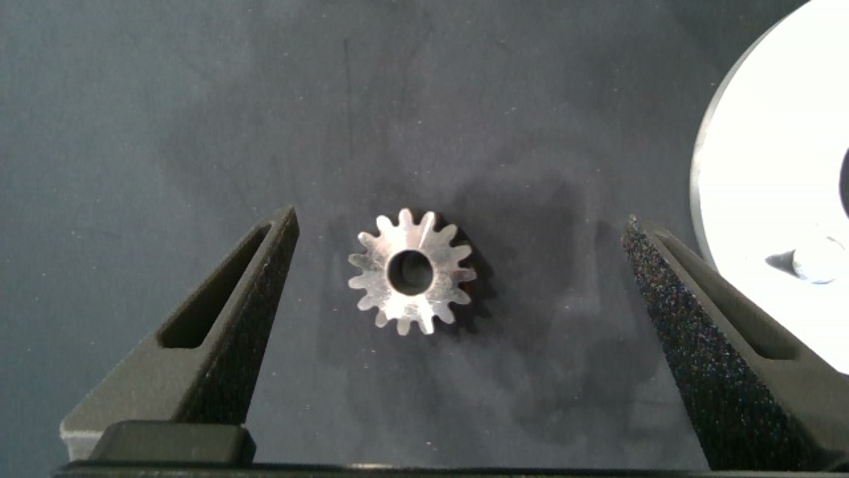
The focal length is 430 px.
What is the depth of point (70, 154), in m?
0.177
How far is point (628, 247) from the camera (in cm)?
12.4
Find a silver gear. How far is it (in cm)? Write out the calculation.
Pixel: (411, 237)
Opposite edges: (362, 272), (474, 272)
Apparent span = 474 - 362 = 112 px
True span ~ 3.8 cm
Depth = focal length * true span / apparent span = 430 * 3.8 / 112 = 14.6 cm
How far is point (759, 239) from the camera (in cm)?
14.4
